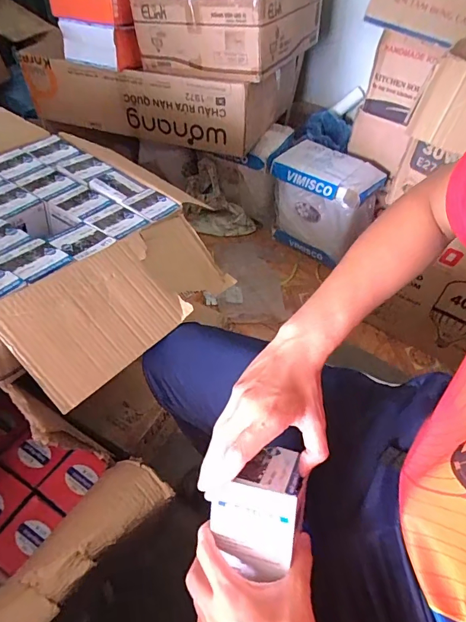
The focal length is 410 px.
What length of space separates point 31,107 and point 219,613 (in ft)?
7.250

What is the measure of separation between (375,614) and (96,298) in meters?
0.516

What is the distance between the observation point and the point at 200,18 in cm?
128.1

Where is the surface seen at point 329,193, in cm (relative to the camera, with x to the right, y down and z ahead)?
(33.3, -40.5, 140.8)

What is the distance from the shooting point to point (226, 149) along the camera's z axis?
4.999 feet

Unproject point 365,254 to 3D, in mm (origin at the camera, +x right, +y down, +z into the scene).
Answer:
(145, -62, 447)

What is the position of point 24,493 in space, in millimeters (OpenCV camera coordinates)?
(-429, 375, 838)

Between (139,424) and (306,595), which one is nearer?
(306,595)

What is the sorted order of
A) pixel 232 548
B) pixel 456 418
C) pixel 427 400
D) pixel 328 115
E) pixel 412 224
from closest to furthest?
pixel 456 418 → pixel 232 548 → pixel 412 224 → pixel 427 400 → pixel 328 115

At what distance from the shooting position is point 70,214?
736 millimetres

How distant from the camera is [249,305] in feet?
4.672

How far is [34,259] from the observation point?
0.626 meters

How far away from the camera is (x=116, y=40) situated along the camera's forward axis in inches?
54.65

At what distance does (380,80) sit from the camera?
1.374m

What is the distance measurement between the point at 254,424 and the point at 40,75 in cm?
179.6

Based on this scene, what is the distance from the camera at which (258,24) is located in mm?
1208

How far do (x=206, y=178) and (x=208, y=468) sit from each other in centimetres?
151.1

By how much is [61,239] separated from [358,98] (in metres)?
1.909

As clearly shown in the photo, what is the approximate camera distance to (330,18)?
2053 millimetres

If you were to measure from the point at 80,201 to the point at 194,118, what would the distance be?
83.6 centimetres

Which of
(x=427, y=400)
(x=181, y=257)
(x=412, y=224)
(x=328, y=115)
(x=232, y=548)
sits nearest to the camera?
(x=232, y=548)

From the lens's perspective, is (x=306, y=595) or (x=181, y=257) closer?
(x=306, y=595)
